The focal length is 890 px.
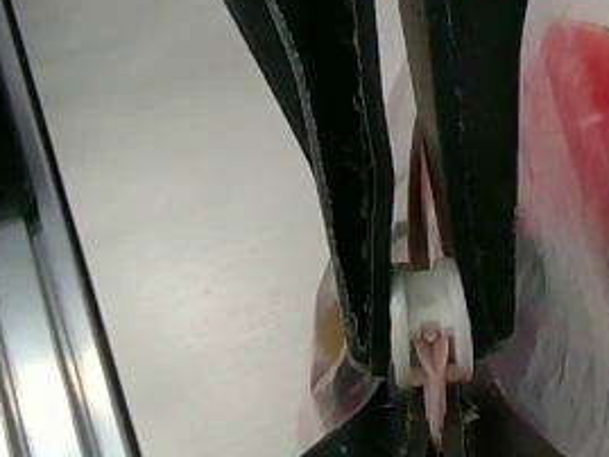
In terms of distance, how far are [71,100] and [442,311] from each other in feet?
1.510

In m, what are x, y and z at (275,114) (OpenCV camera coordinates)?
(-0.016, -0.066, 0.522)

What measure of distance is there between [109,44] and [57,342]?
19.2 centimetres

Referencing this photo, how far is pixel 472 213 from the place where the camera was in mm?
105

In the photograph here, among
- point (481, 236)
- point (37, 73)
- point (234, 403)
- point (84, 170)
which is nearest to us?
point (481, 236)

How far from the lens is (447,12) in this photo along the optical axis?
9.5cm

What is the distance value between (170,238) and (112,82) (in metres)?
0.114

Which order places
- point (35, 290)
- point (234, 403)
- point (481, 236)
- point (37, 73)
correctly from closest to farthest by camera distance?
1. point (481, 236)
2. point (234, 403)
3. point (35, 290)
4. point (37, 73)

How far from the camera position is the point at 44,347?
0.460 meters

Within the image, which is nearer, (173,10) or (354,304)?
(354,304)

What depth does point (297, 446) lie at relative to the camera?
1.391 ft

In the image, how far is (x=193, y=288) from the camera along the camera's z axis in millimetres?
471

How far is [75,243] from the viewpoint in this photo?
1.633 feet

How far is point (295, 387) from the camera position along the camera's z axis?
439 mm

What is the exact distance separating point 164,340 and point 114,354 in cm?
2.4

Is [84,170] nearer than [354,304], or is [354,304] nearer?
[354,304]

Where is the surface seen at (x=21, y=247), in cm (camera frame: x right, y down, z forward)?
(-14.4, 1.0, 49.0)

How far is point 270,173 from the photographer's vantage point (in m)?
0.502

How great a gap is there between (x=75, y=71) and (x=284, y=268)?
18.3cm

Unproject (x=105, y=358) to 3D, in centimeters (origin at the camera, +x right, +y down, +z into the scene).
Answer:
(-9.6, 6.4, 45.8)

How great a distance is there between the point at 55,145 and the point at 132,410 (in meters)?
0.166

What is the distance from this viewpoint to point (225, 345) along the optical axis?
45.3 centimetres

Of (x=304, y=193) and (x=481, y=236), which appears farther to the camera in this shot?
(x=304, y=193)
